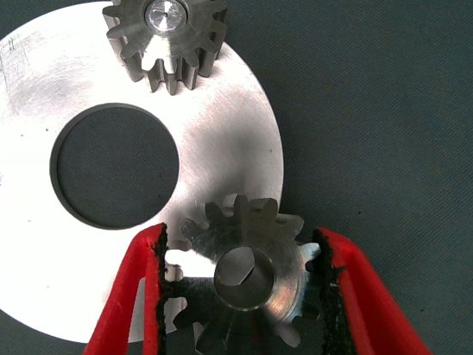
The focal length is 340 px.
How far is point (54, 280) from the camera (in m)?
0.125
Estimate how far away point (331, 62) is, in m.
0.146
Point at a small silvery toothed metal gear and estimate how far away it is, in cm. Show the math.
Location: (244, 277)
Endpoints: (177, 277), (309, 277)
Apparent size = 309 - 177 = 132 px
True size ≈ 3.3 cm
Depth = focal length × true size / apparent size = 340 × 3.3 / 132 = 8.5 cm
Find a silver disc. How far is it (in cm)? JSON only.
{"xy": [45, 265], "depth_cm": 12.5}
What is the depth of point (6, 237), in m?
0.125
